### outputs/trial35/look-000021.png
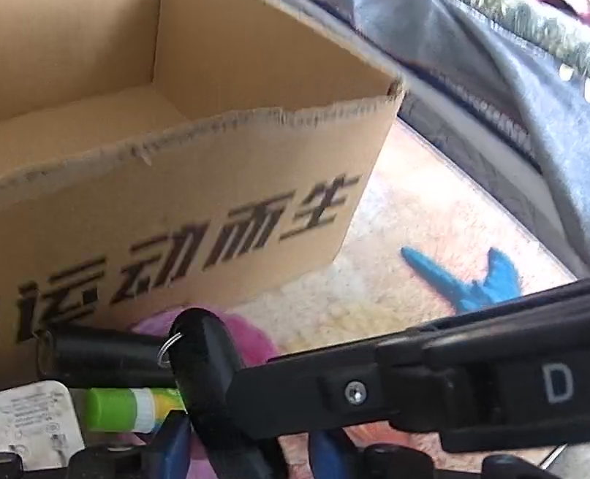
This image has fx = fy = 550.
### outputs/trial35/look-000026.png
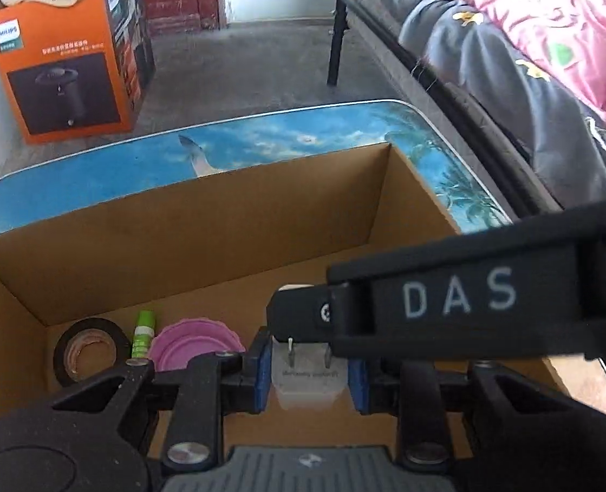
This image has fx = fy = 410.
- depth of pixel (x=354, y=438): 10in
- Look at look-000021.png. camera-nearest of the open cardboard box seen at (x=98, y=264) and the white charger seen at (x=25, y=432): the white charger
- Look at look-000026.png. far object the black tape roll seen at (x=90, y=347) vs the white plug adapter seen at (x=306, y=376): the black tape roll
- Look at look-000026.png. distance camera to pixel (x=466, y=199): 16in
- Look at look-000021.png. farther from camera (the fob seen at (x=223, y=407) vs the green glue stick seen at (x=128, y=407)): the green glue stick
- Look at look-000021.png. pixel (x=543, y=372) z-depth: 3in
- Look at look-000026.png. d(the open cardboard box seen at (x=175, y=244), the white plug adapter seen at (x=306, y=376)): 7in
